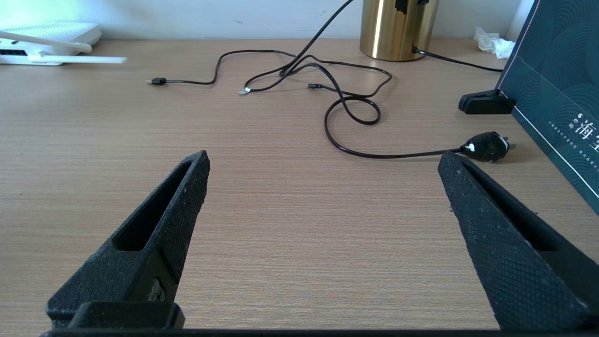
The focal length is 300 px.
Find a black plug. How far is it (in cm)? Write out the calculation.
Location: (485, 146)
Edges: (481, 134), (488, 161)
Span in pixels = √((488 − 481)² + (161 − 134)²) = 28 px
Real span ≈ 2.9 cm
Distance from the camera = focal length × real span / span in pixels = 300 × 2.9 / 28 = 31.1 cm
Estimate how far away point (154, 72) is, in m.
0.498
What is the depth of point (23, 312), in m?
0.212
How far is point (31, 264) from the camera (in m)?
0.240
